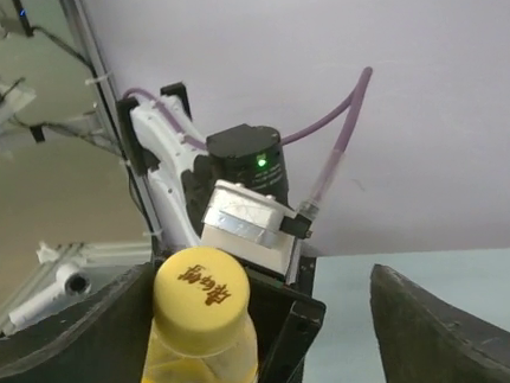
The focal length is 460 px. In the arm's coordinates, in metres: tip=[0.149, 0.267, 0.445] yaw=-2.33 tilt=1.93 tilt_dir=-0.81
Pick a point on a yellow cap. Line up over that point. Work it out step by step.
Yellow cap: pixel (200, 285)
Going straight down, the gripper lands: below the picture
Gap right in the picture: about -0.019 m
Gap up in the picture: about -0.008 m (as if seen from straight overhead; perspective puts the point's pixel above the landing spot)
Picture right, in the arm's axes = (cos(yaw), sin(yaw)) = (cos(-2.33), sin(-2.33)) = (-0.688, -0.725)
Picture up, in the arm's axes = (-sin(yaw), cos(yaw)) = (0.725, -0.688)
Move = gap right * picture right + gap up * picture up = -0.019 * (-0.688, -0.725) + (-0.008) * (0.725, -0.688) = (0.007, 0.019) m
Target = tip + move = (0.149, 0.267) + (0.007, 0.019) = (0.156, 0.286) m
Length of the move = sqrt(0.007^2 + 0.019^2) = 0.02025 m
Lined up to begin with (within 0.02 m)? 0.02025 >= 0.02, so no
